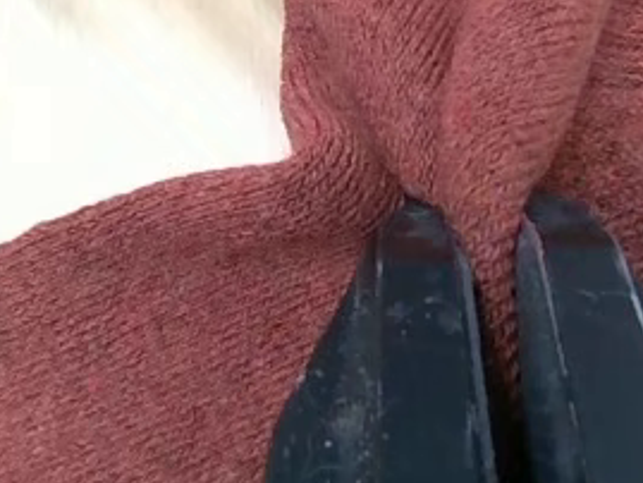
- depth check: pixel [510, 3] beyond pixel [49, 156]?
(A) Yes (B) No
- B
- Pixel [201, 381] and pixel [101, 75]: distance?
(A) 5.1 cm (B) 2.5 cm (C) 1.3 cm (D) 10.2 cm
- A
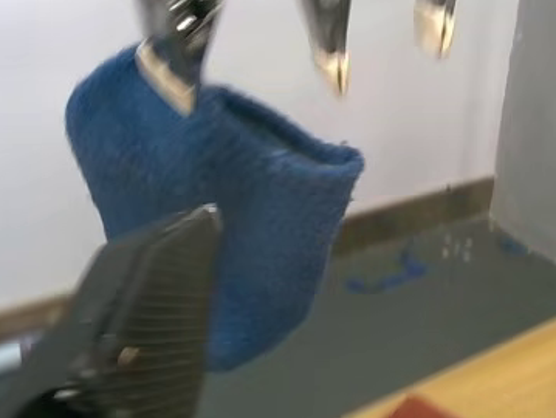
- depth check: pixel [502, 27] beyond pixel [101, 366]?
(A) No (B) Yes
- B
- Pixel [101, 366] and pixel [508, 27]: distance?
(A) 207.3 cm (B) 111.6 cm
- B
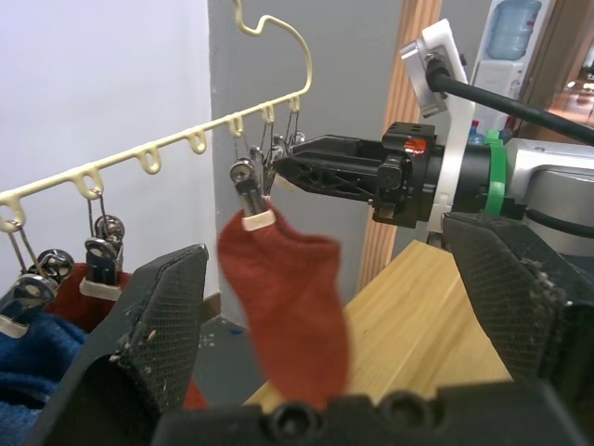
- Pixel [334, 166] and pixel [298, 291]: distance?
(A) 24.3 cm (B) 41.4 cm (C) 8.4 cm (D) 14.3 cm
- C
